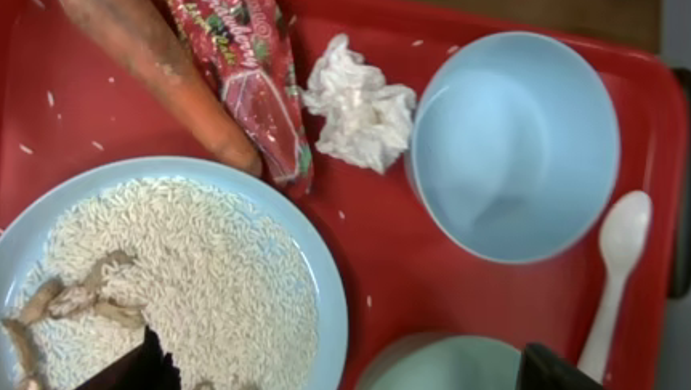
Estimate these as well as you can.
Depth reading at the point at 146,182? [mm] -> 264 mm
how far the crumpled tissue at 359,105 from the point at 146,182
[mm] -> 115 mm
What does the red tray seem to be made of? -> The red tray seems to be made of plastic.
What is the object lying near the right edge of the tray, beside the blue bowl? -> It is a white spoon.
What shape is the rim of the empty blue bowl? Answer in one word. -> Round
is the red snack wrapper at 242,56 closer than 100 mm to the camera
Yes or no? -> no
